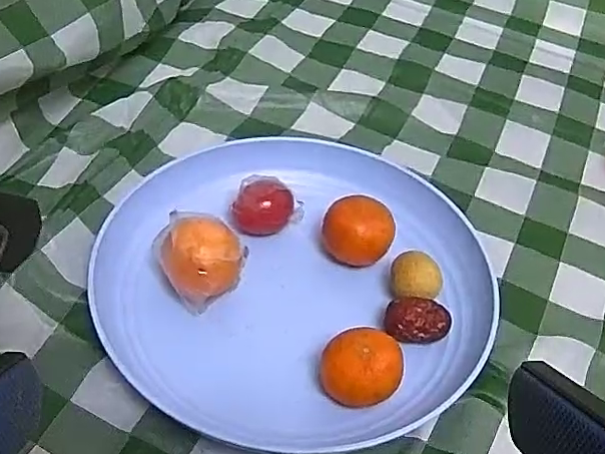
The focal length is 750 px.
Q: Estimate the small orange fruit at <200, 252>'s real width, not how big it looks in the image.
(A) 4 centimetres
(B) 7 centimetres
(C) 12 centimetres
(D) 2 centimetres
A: (A)
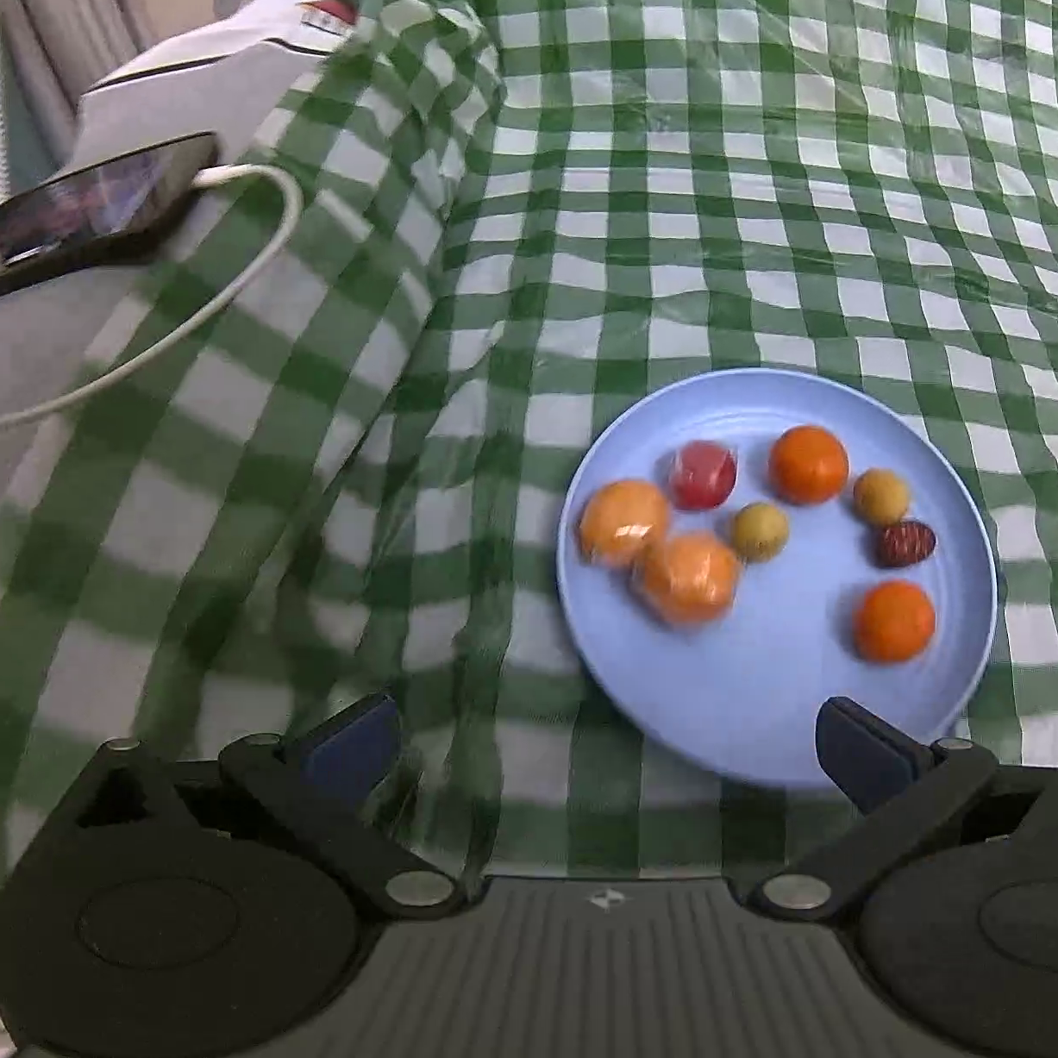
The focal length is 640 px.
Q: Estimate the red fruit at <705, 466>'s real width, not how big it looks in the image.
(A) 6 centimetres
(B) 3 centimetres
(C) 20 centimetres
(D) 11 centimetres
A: (B)
